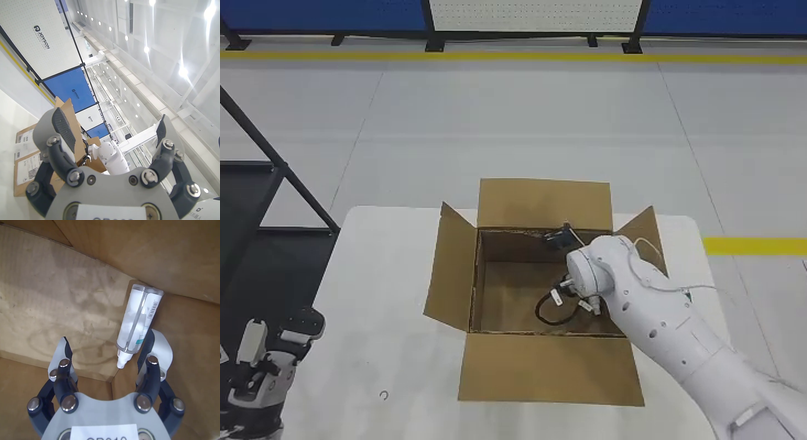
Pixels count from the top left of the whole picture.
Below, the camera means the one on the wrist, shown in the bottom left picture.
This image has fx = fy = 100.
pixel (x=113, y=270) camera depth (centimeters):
13.9
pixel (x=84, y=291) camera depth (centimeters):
15.1
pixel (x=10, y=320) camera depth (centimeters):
16.4
